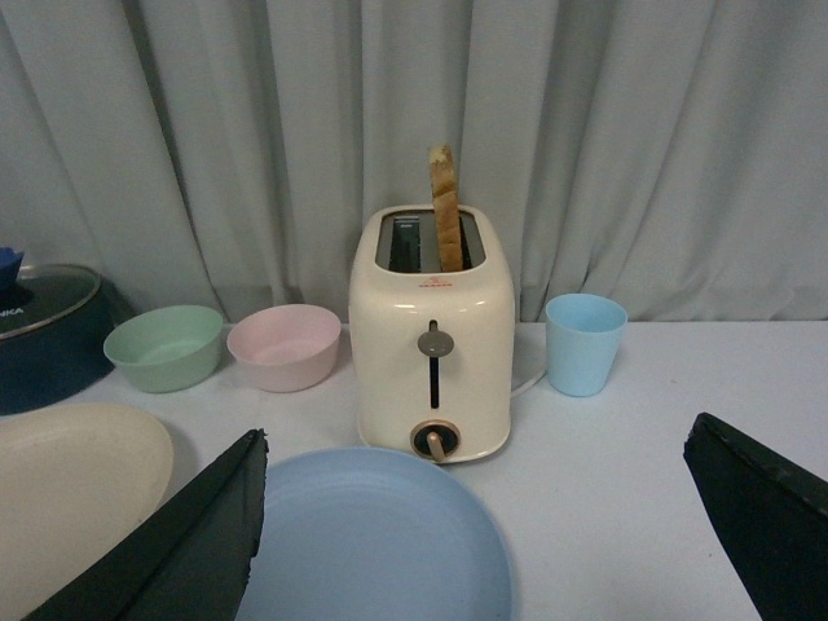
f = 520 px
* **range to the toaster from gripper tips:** 25.0 centimetres
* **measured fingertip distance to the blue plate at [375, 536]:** 30.4 centimetres
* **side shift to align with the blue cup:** right 14.0 centimetres
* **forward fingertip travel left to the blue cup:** 32.1 centimetres
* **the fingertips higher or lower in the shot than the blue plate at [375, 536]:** higher
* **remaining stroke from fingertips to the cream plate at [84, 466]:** 23.3 centimetres
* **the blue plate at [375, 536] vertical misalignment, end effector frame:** down 25.2 centimetres
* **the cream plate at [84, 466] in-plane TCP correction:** left 28.7 centimetres, down 25.5 centimetres
